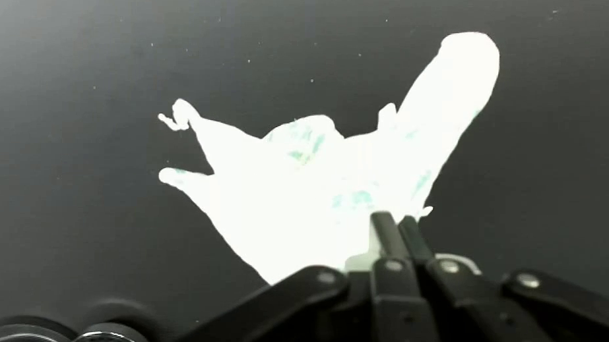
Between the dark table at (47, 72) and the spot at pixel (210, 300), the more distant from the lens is the spot at pixel (210, 300).
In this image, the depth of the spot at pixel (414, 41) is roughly 41.2 cm.
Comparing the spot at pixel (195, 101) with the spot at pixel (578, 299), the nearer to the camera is the spot at pixel (578, 299).
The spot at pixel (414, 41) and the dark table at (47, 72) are 31.5 cm apart.
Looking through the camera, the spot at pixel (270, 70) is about 42.1 cm away.
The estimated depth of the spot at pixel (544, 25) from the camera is 40.8 cm.
